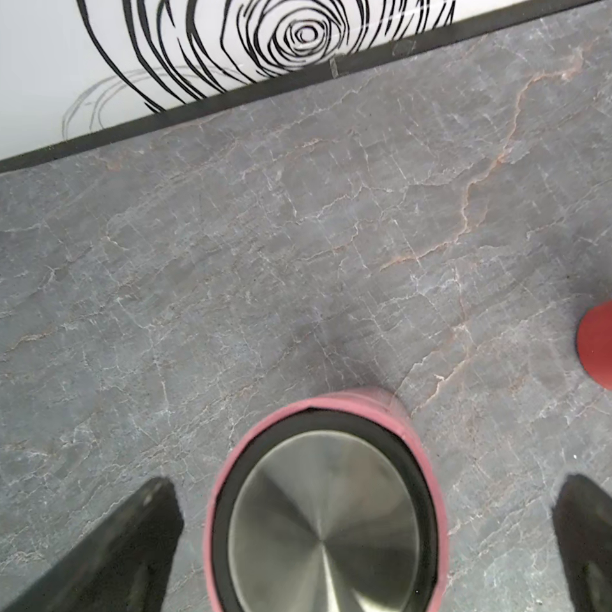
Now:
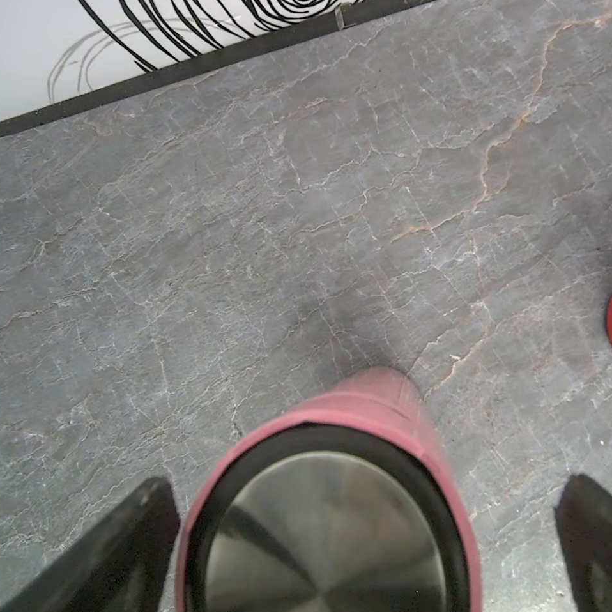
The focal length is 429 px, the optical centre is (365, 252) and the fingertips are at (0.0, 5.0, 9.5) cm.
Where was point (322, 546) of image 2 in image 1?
[323, 504]
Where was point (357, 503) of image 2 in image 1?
[351, 471]
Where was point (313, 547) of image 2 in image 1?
[315, 505]
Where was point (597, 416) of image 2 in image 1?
[570, 432]
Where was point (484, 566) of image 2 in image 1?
[467, 574]
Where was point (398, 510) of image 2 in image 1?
[384, 477]
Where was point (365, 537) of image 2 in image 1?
[357, 498]
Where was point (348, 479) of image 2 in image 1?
[345, 452]
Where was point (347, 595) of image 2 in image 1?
[343, 546]
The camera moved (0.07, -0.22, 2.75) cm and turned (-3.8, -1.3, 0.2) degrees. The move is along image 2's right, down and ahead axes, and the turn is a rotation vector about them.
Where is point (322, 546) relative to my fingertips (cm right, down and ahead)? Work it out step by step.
Same point in image 1: (323, 504)
Lens distortion: small
With the camera's turn undone = (323, 504) rotated by (3.8, 1.3, -0.2) degrees = (335, 467)
Shift in y = 467 - 546 = -79 px
Pixels from centre = 467 - 252 = 215 px
Depth = (focal length * move down - pixels from centre * move ahead) / shift = (429 * (-0.22) - 215 * 2.75) / (-79) = (-94.38 - 591.25) / (-79) = -685.63 / (-79) = 8.7 cm
Right of the camera ≈ -0.9 cm
Down from the camera ≈ 5.6 cm
Offset = (right, down, depth) - fingertips = (-0.9, 5.6, 8.7) - (0.0, 5.0, 9.5) = (-0.9, 0.6, -0.8) cm
Between the fingers? yes
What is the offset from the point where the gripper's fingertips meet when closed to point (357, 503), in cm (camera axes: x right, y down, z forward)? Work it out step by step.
Same point in image 1: (351, 471)
Lens distortion: small
With the camera's turn undone = (351, 471) rotated by (3.8, 1.3, -0.2) degrees = (362, 436)
Shift in y = 436 - 503 = -67 px
Pixels from centre = 436 - 252 = 184 px
Depth = (focal length * move down - pixels from centre * move ahead) / shift = (429 * (-0.22) - 184 * 2.75) / (-67) = (-94.38 - 506) / (-67) = -600.38 / (-67) = 9.0 cm
Right of the camera ≈ -0.2 cm
Down from the camera ≈ 4.9 cm
Offset = (right, down, depth) - fingertips = (-0.2, 4.9, 9.0) - (0.0, 5.0, 9.5) = (-0.2, -0.1, -0.5) cm
Between the fingers? yes
